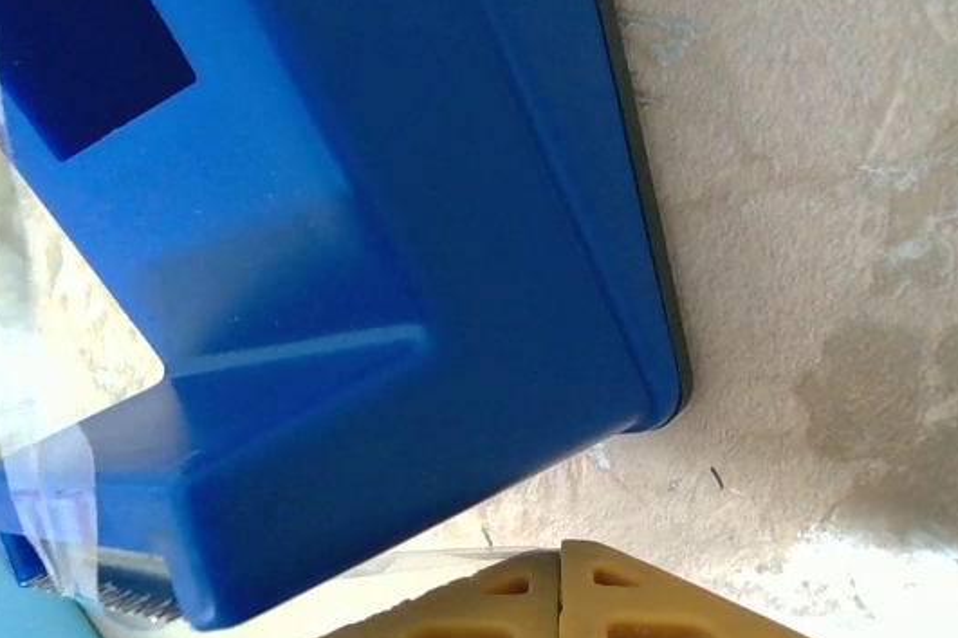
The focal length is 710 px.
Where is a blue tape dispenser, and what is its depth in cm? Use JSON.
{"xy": [352, 256], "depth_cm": 6.4}
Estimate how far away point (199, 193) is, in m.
0.069
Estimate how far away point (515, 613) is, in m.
0.073
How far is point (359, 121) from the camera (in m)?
0.061
